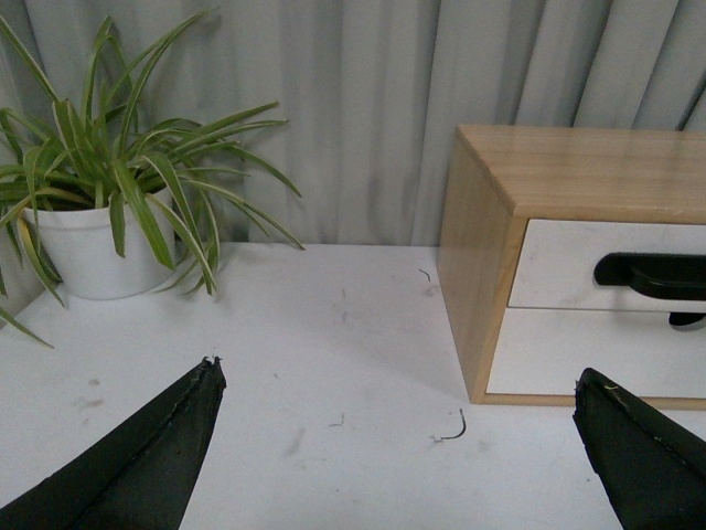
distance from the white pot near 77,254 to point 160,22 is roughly 11.7 inches
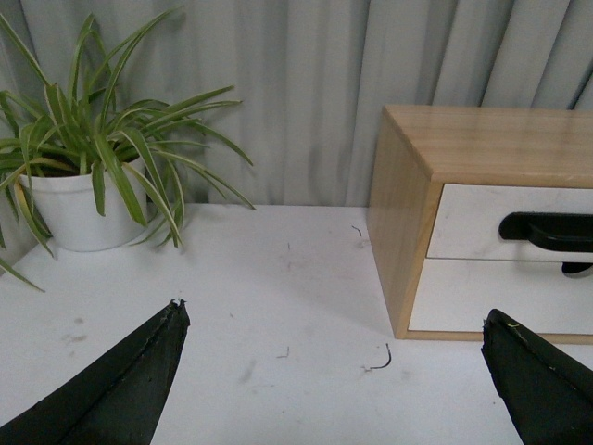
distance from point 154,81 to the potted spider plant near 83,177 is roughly 8.0 inches
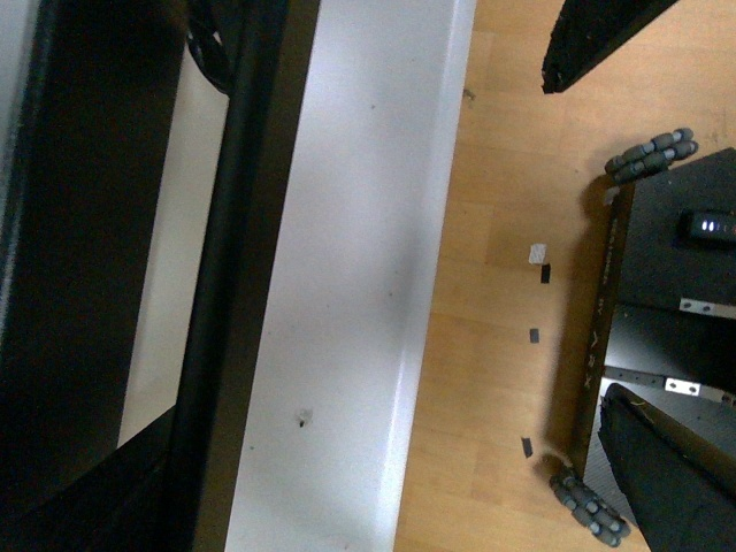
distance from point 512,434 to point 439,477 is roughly 7.2 inches
